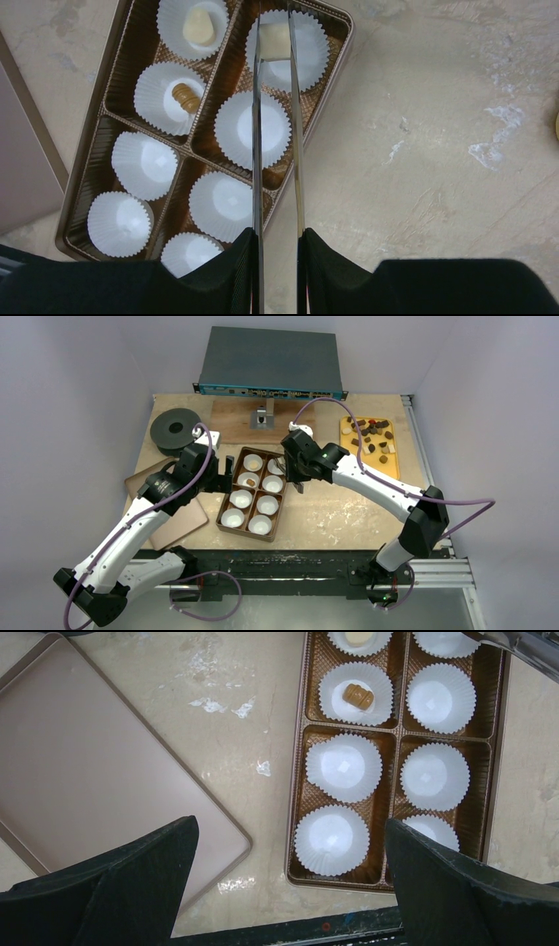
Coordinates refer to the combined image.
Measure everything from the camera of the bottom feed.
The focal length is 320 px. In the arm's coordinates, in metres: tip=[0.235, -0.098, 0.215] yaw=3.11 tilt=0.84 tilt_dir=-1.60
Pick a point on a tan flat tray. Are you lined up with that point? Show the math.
Tan flat tray: at (80, 764)
Spot straight below the gripper: (297, 796)
Gap right in the picture ≈ -0.248 m
Gap up in the picture ≈ 0.032 m
Picture right, in the arm's axes = (cos(yaw), sin(yaw)) = (cos(3.11), sin(3.11)) = (-1.000, 0.032)
Picture up, in the arm's axes = (-sin(yaw), cos(yaw)) = (-0.032, -1.000)
Move = gap right × picture right + gap up × picture up = -0.248 × (-1.000, 0.032) + 0.032 × (-0.032, -1.000) = (0.247, -0.040) m
Target = tip + move = (0.235, -0.098) + (0.247, -0.040) = (0.482, -0.138) m
Distance to move = √(0.247² + (-0.040)²) = 0.250 m
Lined up (within 0.02 m)? 0.250 ≥ 0.02, so no
